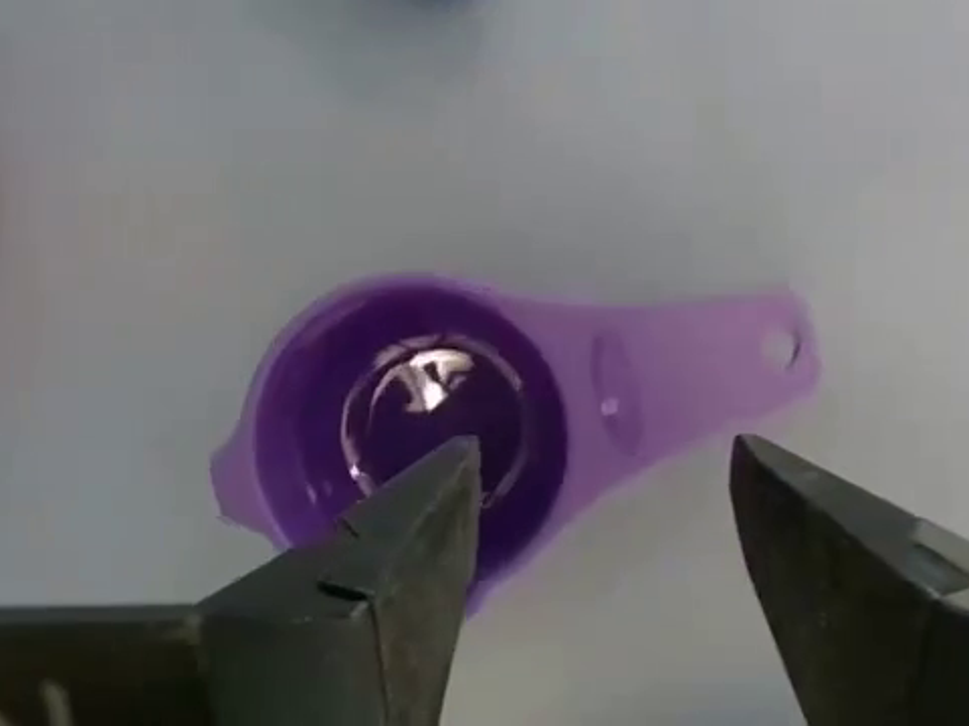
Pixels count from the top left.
Operator: Is the closest approach of the TCP's axis to the purple measuring cup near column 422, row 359 within 30 mm? Reply YES or NO.
Robot: NO
Operator: If I'm looking through this camera, how far away is the purple measuring cup in mm?
Robot: Roughly 176 mm
